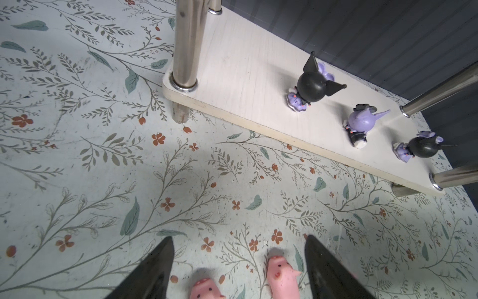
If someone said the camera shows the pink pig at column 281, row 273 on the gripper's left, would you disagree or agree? disagree
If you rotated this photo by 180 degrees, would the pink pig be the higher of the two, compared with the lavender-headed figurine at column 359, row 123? yes
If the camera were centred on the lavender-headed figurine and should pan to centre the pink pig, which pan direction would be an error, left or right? right
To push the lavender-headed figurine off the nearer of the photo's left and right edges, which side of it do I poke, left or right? left
